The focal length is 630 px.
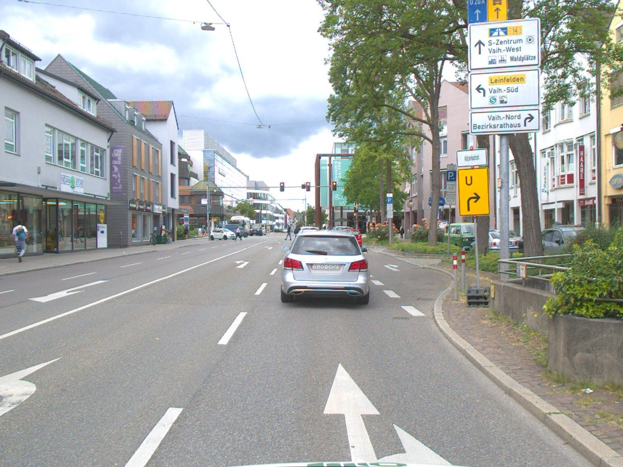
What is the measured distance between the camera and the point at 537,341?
794cm

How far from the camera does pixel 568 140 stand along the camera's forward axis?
41956 mm

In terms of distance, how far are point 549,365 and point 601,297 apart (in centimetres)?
95

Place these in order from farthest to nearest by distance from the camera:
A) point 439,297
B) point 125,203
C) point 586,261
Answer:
point 125,203
point 439,297
point 586,261

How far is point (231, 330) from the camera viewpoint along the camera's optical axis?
9414 mm

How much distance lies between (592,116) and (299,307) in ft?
108

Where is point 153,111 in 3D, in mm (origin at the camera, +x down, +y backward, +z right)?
(-11616, -63331, -15804)

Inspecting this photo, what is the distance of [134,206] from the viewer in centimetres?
4915

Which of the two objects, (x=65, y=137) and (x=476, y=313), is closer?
(x=476, y=313)

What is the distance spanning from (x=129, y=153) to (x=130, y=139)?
1.11 m

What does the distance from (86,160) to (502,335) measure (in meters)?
35.6

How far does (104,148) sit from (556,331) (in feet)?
133

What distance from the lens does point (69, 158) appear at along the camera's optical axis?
36.8 meters

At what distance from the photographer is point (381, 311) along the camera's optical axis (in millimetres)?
12005

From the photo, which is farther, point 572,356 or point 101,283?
point 101,283

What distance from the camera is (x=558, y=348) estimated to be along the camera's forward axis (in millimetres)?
6491

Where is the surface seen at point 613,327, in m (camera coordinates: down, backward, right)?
(0.84, -5.86, 2.83)

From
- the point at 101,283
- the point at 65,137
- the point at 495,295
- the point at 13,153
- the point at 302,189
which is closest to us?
the point at 495,295

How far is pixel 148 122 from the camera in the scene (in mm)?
62057

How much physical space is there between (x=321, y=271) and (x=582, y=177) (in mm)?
32938

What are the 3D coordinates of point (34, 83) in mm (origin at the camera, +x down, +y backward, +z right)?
(-7299, -32311, -14112)

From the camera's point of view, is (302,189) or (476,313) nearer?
(476,313)

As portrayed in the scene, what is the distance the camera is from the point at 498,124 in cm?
1343
